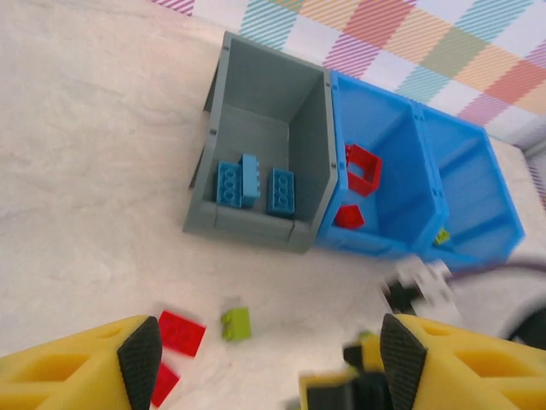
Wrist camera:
1. Answer with one object name: which is farther from the gripper's fingertips, the wide bright blue plastic bin at (x=404, y=215) or the small green brick at (x=235, y=319)?
wide bright blue plastic bin
2. To reach the small light blue brick at (x=228, y=179), does the wide bright blue plastic bin at (x=404, y=215) need to go left or right, judging by the image?
left
3. Within the camera frame, is the small light blue brick at (x=228, y=179) situated up or down from the small green brick at (x=235, y=319)?
up
4. Moving forward 20 centimeters, would the gripper's fingertips go farther than the small light blue brick at (x=228, y=179)? Yes or no?
no
